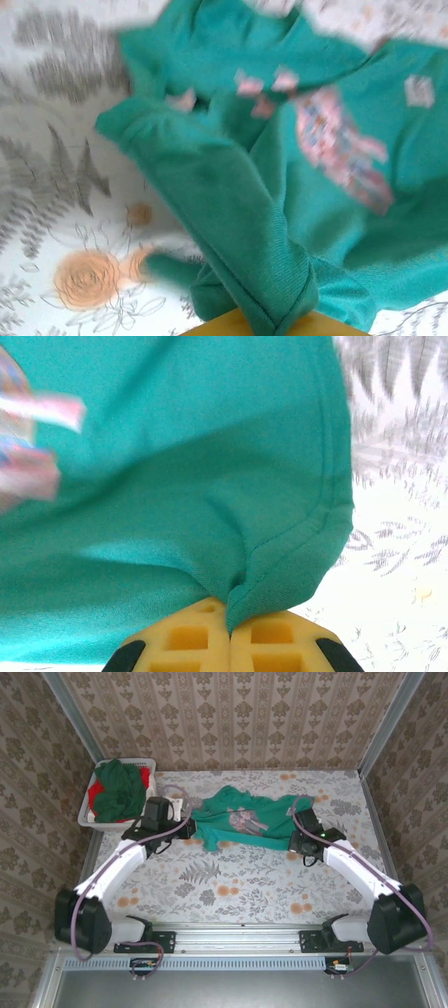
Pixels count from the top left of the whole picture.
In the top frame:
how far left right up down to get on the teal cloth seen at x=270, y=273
0.0 centimeters left, 1.5 centimeters up.
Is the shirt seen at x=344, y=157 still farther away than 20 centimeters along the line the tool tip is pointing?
Yes.
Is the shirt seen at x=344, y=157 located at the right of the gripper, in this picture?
Yes.
